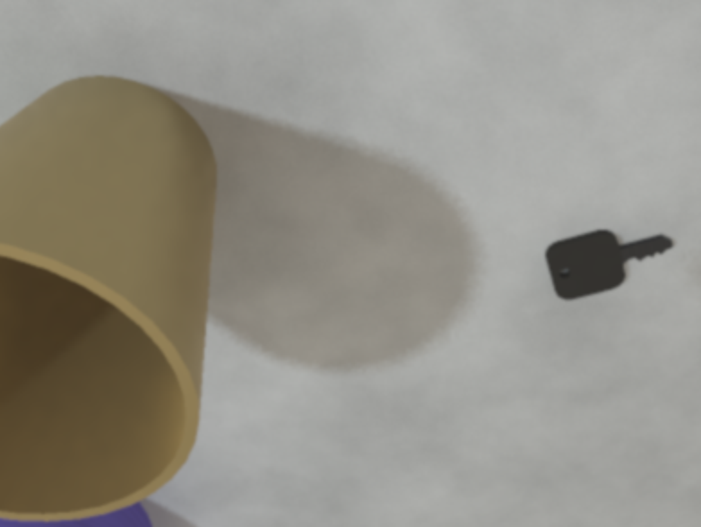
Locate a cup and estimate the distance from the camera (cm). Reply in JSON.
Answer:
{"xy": [27, 343], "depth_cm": 24.2}

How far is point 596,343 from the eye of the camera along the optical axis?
0.31 meters

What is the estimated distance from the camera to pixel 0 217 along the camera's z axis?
165 mm

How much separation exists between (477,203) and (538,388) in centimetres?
9.6

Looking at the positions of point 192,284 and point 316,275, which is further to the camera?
point 316,275

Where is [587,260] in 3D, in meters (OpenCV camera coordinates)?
(0.085, -0.001, 0.279)

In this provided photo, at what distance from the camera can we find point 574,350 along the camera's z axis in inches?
12.20

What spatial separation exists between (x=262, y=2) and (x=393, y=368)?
0.15m

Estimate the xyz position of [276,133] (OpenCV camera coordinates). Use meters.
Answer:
(-0.024, -0.042, 0.256)

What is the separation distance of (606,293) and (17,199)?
0.21m

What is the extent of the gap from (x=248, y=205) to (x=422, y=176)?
6.0 cm

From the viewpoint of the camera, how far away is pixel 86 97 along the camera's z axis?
22.8 centimetres

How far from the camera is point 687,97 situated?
0.795ft

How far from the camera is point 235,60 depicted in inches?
9.50

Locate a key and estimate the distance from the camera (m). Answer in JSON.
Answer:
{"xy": [596, 262], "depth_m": 0.279}

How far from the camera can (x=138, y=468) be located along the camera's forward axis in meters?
0.21

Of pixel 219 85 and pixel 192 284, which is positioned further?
pixel 219 85

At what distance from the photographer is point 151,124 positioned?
228 millimetres
